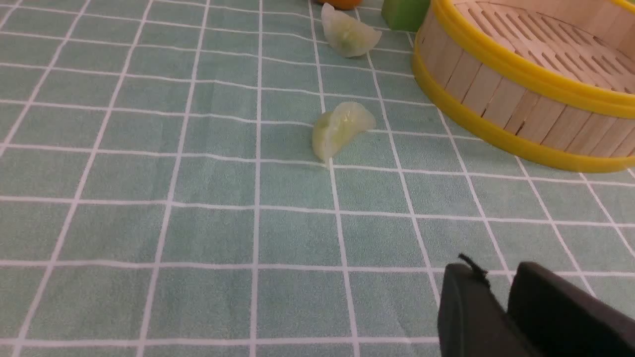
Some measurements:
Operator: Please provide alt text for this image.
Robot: Two pale dumpling-like items lie on a checked cloth near a round, yellow-rimmed basket, with a black gripper in the foreground.
Operator: Which of these is closer to the viewer: the steamer wall at column 496, row 93 or the spot at column 33, row 339?
Robot: The spot at column 33, row 339.
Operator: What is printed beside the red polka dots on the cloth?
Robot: The cloth has no red polka dots; it has a grid of pale lines.
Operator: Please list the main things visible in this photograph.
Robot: Checked cloth, two pale dumpling-like items, round basket, green object, orange object, black gripper
Operator: Is it the spot at column 149, row 80 or the spot at column 95, row 316 that's closer to the camera?
Robot: The spot at column 95, row 316.
